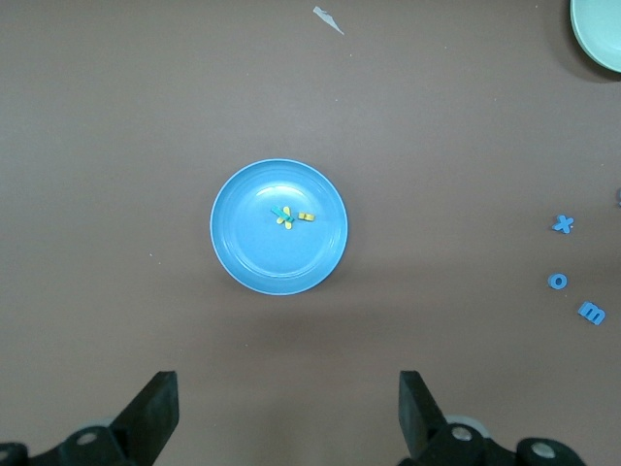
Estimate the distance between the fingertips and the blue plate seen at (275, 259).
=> approximately 0.403 metres
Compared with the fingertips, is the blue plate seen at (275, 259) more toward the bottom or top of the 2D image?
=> top
